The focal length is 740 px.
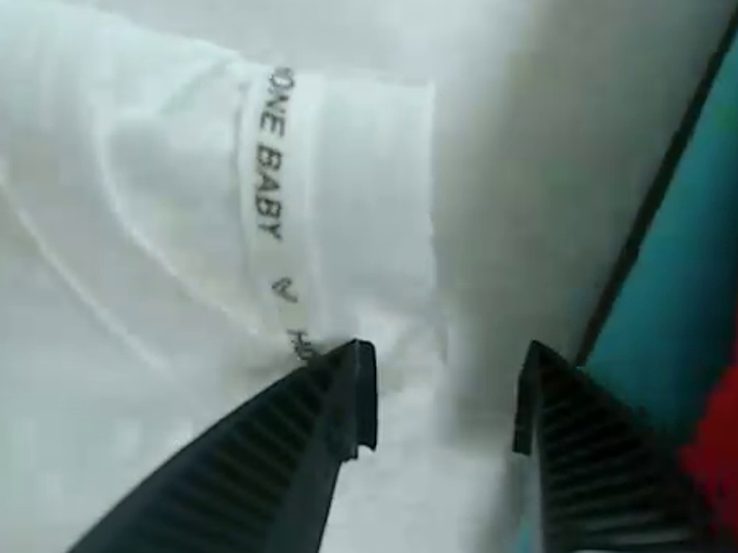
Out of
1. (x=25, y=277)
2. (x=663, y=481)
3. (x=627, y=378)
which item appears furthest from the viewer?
(x=25, y=277)

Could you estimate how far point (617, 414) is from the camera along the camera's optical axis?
0.105m

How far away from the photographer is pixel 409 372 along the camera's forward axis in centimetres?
14.1

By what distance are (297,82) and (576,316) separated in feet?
0.217

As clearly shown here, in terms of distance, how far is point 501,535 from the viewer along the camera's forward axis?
5.96 inches

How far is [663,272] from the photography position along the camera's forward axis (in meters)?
0.109

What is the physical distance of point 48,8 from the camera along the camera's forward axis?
124 mm

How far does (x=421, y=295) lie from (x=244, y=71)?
5.0cm

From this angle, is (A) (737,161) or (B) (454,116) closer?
(A) (737,161)

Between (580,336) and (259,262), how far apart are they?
6.1 cm

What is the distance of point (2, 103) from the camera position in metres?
0.128

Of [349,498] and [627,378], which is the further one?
[349,498]

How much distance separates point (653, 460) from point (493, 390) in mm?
49

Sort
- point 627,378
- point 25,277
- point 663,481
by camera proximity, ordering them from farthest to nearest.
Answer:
point 25,277
point 627,378
point 663,481

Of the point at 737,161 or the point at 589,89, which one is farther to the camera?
the point at 589,89

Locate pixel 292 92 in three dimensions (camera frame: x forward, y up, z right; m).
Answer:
(0.125, 0.031, -0.013)

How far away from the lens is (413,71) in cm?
12.5

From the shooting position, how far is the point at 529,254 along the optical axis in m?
0.133

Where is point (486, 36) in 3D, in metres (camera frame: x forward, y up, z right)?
(0.123, 0.040, 0.020)

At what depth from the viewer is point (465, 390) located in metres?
0.142

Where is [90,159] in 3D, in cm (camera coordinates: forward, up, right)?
(12.9, 2.0, -4.7)

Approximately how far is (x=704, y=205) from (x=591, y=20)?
38 mm
